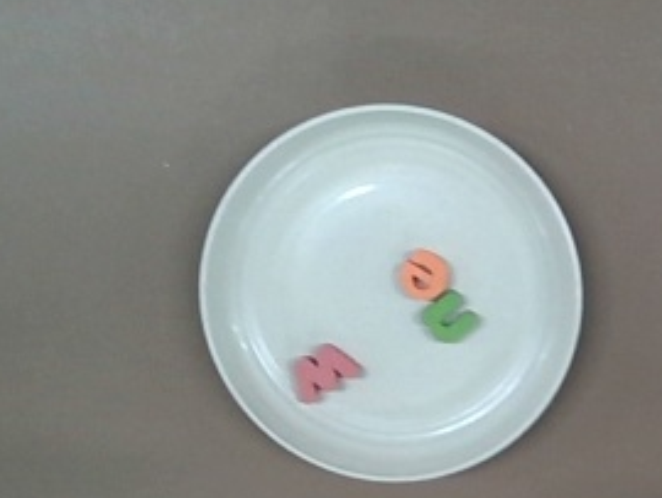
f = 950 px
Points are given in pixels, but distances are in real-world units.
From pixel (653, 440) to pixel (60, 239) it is thirty-four centimetres.
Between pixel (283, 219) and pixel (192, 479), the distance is sixteen centimetres.
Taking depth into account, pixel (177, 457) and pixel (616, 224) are twenty-eight centimetres apart.
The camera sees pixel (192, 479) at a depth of fifty-five centimetres.
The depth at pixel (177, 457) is fifty-five centimetres.
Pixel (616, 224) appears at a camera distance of fifty centimetres.
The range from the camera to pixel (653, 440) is fifty centimetres.
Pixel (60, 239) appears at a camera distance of fifty-five centimetres.
